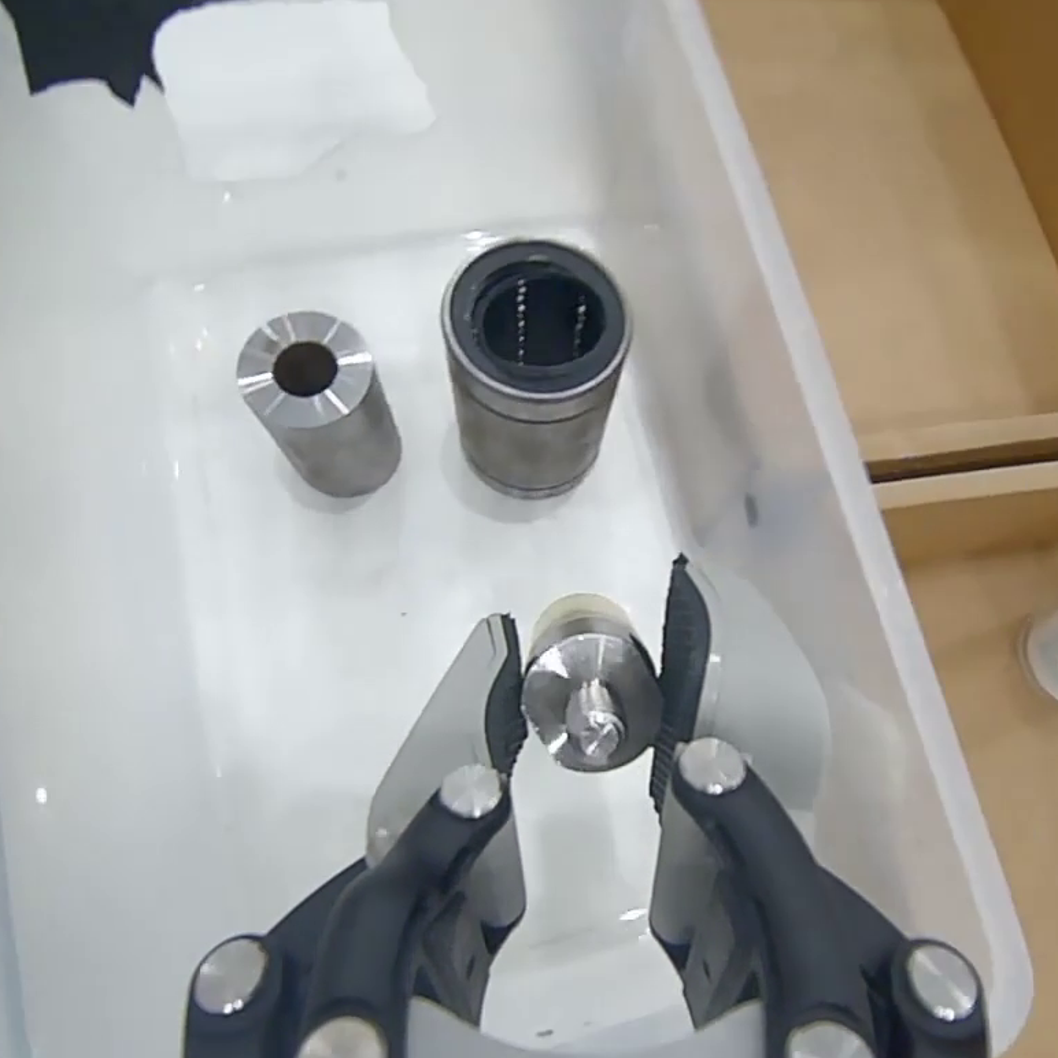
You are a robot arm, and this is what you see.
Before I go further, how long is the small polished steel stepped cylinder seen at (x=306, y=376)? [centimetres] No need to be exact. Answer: 6 cm
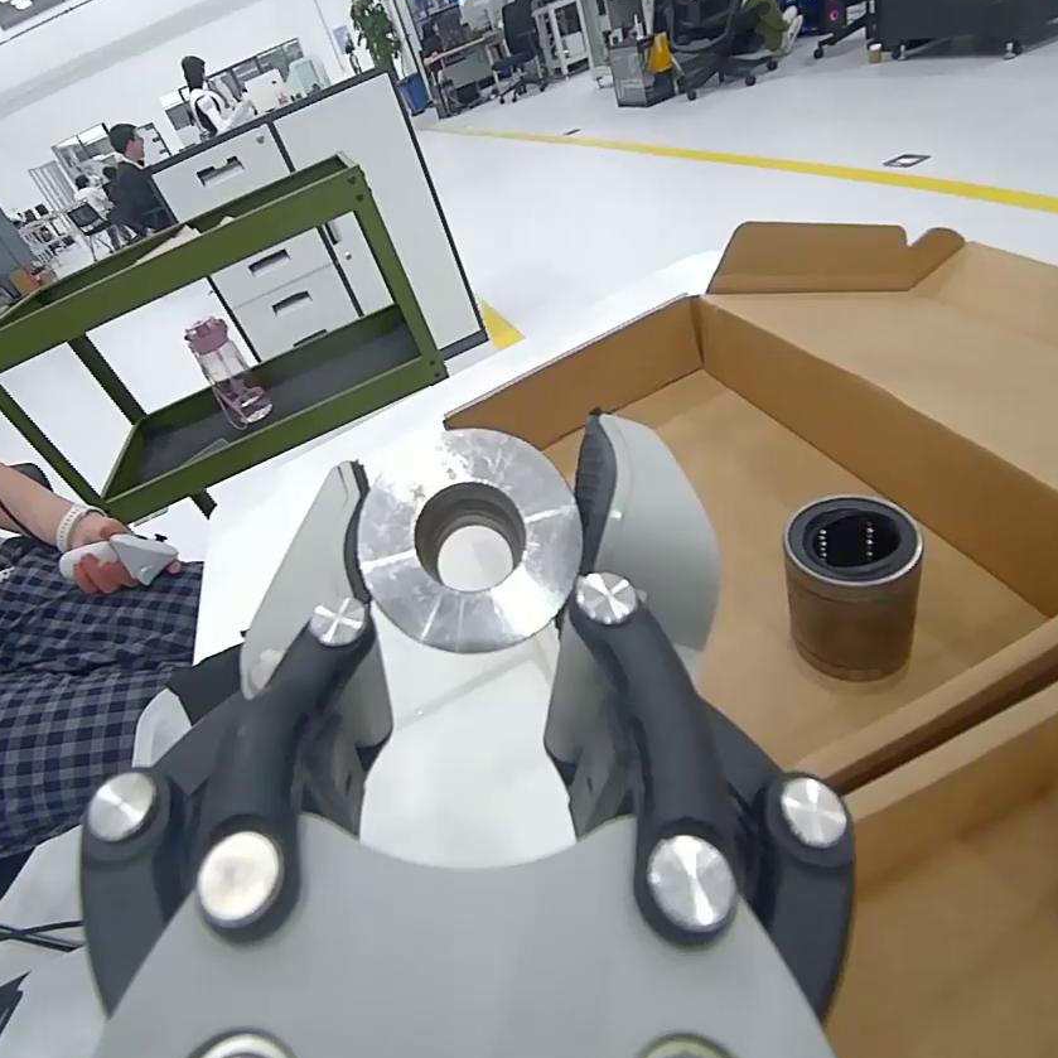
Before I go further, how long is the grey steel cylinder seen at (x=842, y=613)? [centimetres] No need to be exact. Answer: 8 cm
